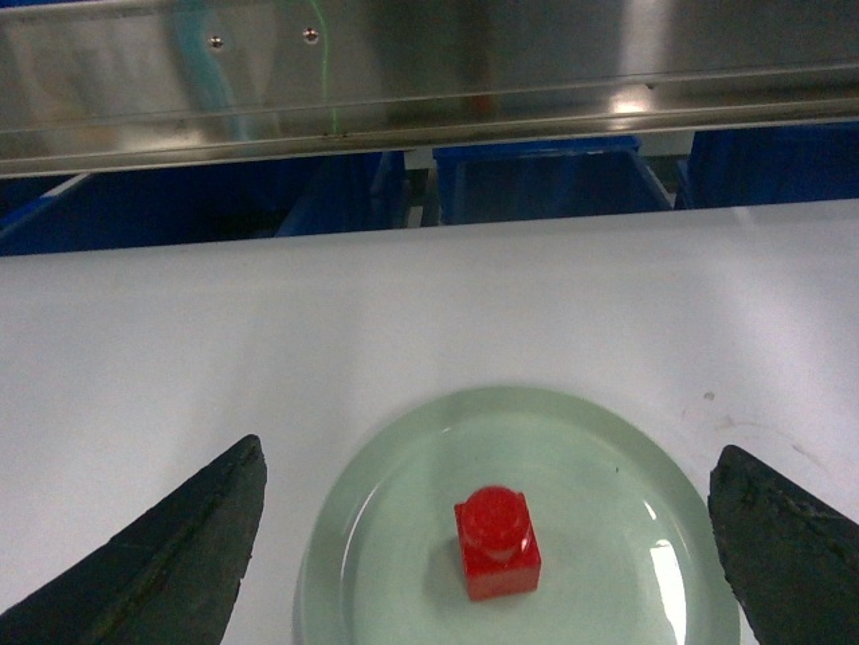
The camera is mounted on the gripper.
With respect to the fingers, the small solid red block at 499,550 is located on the right.
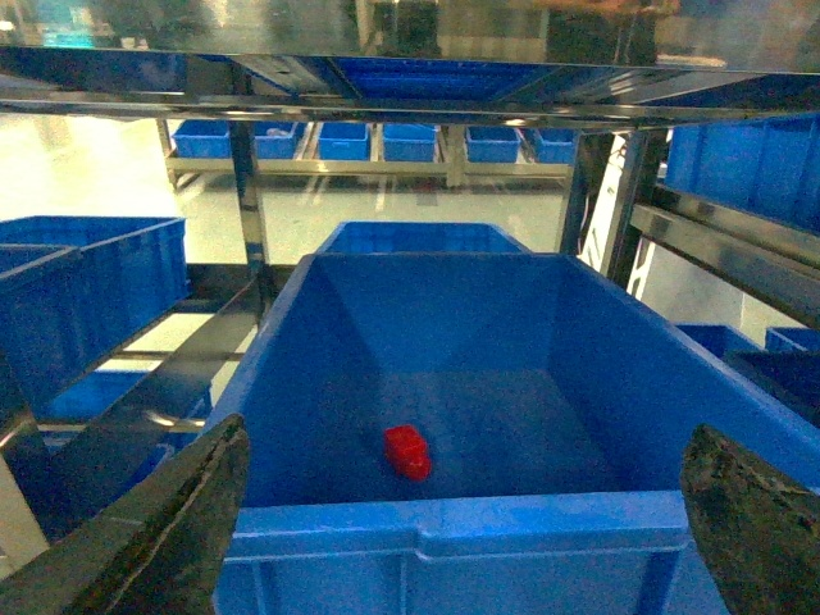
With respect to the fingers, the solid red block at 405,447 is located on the left.
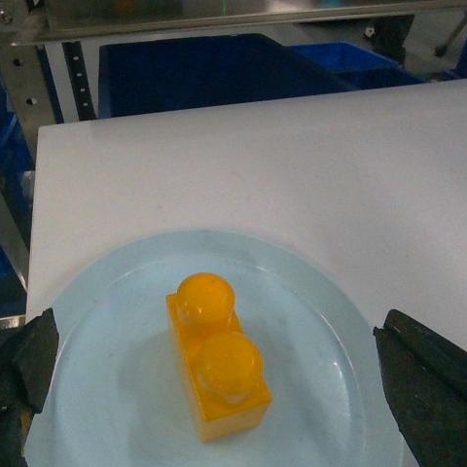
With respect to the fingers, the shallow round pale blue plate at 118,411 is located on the left.
